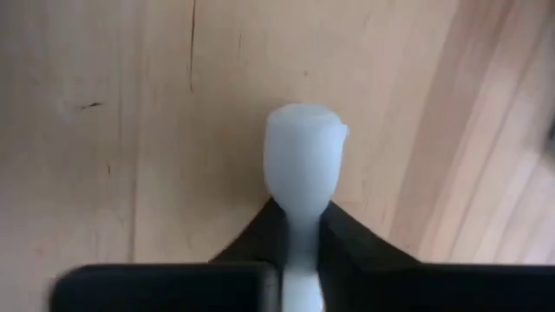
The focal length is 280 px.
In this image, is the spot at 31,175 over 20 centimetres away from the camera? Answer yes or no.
no

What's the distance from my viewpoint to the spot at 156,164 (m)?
about 0.095 metres

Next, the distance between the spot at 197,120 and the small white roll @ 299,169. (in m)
about 0.038 metres

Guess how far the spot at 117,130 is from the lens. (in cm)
about 8.8 centimetres

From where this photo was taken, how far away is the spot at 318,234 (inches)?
about 3.5 inches

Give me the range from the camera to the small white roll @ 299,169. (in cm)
about 8.5 centimetres

